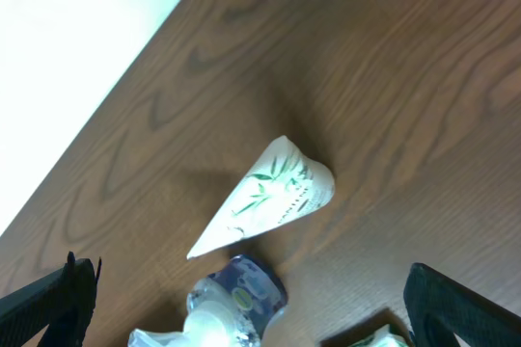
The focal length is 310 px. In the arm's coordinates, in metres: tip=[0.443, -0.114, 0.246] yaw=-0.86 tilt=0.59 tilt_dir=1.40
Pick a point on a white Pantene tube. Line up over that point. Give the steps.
White Pantene tube: at (284, 189)
Spot straight below the gripper: (344, 209)
Offset right in the image ≈ -0.014 m
Offset up in the image ≈ 0.027 m
Image right, in the arm's axes = (cos(yaw), sin(yaw)) = (cos(-0.86), sin(-0.86)) = (0.652, -0.758)
Image up, in the arm's axes = (-sin(yaw), cos(yaw)) = (0.758, 0.652)
Move = offset right · image right + offset up · image up = -0.014 · (0.652, -0.758) + 0.027 · (0.758, 0.652) = (0.011, 0.028) m
Target = tip + move = (0.443, -0.114) + (0.011, 0.028) = (0.454, -0.086) m
Length of the move = √(0.011² + 0.028²) = 0.030 m
Lined up already (within 0.02 m)? 0.030 ≥ 0.02, so no
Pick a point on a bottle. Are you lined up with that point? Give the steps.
Bottle: at (236, 300)
Spot straight below the gripper: (344, 209)
Offset right in the image ≈ -0.083 m
Offset up in the image ≈ -0.079 m
Image right, in the arm's axes = (cos(yaw), sin(yaw)) = (cos(-0.86), sin(-0.86)) = (0.652, -0.758)
Image up, in the arm's axes = (-sin(yaw), cos(yaw)) = (0.758, 0.652)
Move = offset right · image right + offset up · image up = -0.083 · (0.652, -0.758) + (-0.079) · (0.758, 0.652) = (-0.114, 0.011) m
Target = tip + move = (0.443, -0.114) + (-0.114, 0.011) = (0.329, -0.103) m
Length of the move = √((-0.114)² + 0.011²) = 0.115 m
Lined up (within 0.02 m)? 0.115 ≥ 0.02, so no
